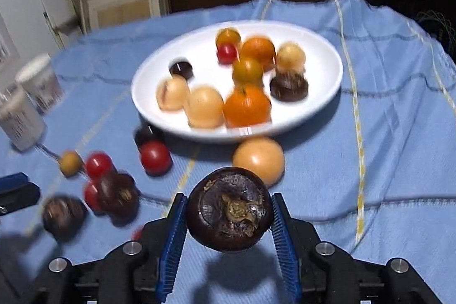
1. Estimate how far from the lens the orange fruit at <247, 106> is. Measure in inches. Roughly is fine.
Approx. 9 in.
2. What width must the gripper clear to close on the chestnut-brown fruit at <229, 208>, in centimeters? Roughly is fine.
Approx. 4 cm.
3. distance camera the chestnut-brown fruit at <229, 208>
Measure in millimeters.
Approx. 107 mm.
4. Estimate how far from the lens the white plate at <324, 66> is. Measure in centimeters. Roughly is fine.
Approx. 29 cm.
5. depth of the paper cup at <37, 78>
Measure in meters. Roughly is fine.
Approx. 0.32 m.
